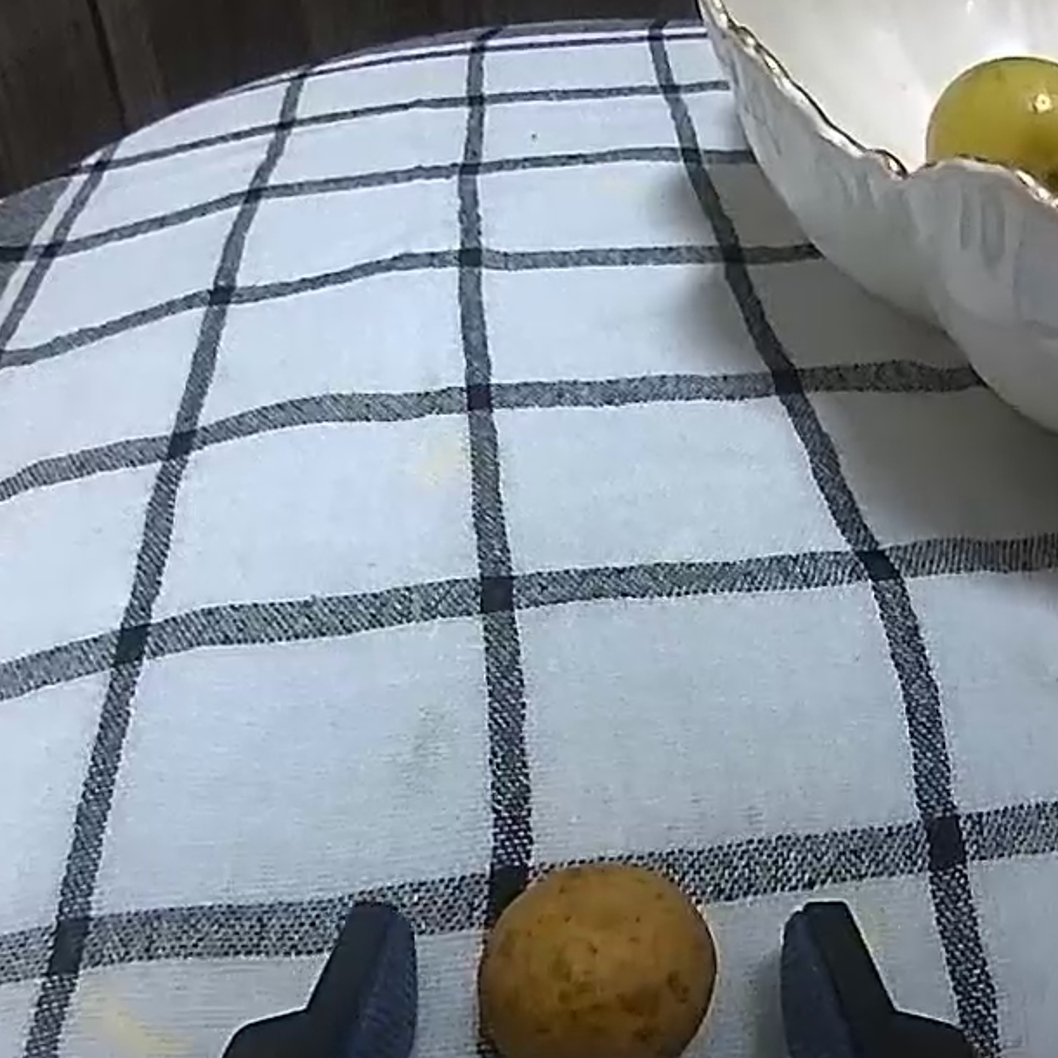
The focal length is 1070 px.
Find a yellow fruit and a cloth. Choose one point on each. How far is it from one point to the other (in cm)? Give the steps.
Yellow fruit: at (597, 998), depth ≈ 10.8 cm
Cloth: at (333, 448), depth ≈ 19.4 cm
Gap across the image ≈ 9.0 cm
Depth gap = 19.4 − 10.8 = 8.6 cm
Distance = √(gap across the image² + depth gap²) = √(9.0² + 8.6²) = 12.4 cm
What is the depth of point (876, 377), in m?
0.208
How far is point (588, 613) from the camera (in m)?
0.169
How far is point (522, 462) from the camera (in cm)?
19.1
